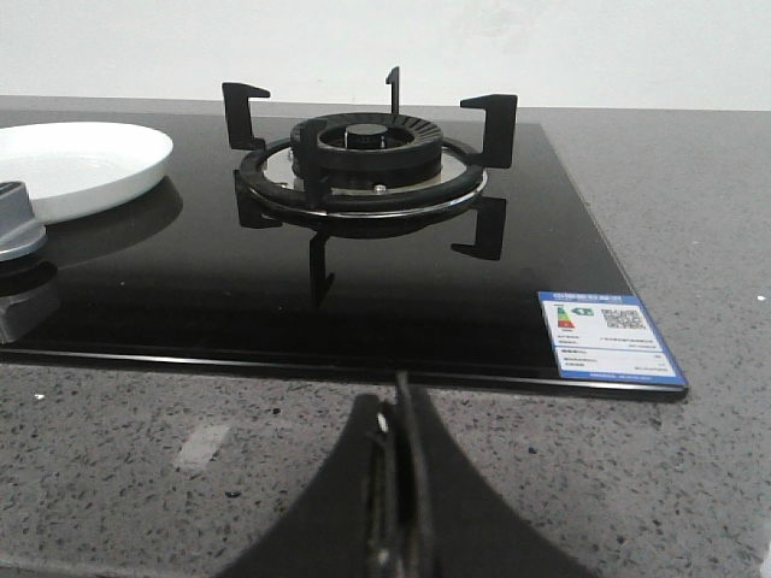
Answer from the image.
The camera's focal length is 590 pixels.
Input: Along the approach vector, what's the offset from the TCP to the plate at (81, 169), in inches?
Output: That'd be 13.6in.
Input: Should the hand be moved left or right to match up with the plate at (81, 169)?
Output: Left, judging by the image.
